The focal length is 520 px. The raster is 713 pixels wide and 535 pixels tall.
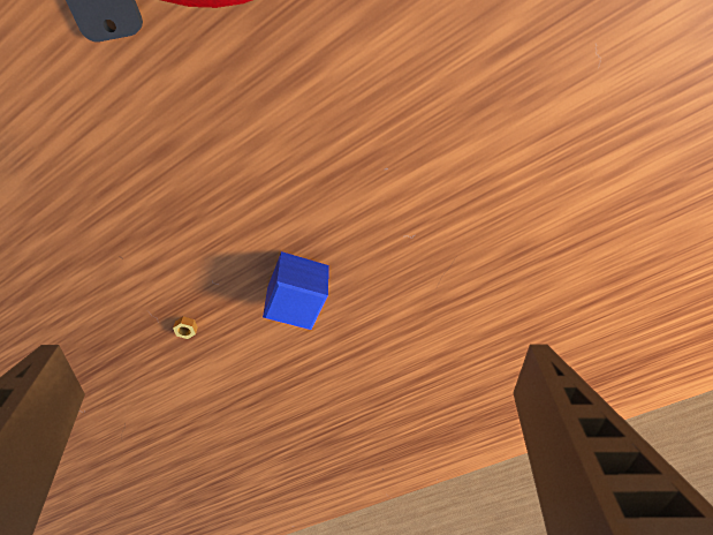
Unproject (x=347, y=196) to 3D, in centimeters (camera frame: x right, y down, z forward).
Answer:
(-0.4, -2.9, 21.4)

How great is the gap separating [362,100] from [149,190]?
0.093m

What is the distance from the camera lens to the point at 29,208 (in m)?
0.214

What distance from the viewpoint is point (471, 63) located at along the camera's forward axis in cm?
18.1

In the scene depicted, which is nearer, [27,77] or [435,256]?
[27,77]

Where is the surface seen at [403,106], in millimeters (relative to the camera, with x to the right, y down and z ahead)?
(17, -58, 191)

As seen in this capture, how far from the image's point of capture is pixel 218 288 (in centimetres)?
24.4

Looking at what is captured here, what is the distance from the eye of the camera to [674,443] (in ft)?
6.354

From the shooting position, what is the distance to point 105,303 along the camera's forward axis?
249mm

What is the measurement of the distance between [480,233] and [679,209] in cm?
8.3

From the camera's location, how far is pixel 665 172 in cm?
21.0

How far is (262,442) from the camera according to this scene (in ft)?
1.070

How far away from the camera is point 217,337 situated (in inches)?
10.44

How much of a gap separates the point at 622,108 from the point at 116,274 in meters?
0.220

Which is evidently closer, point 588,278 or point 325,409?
point 588,278

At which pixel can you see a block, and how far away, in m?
(296, 291), 0.217 m

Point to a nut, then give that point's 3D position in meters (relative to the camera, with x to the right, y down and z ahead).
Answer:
(182,325), at (-0.084, 0.028, 0.252)

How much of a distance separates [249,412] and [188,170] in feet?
0.522

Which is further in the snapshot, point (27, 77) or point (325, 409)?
point (325, 409)
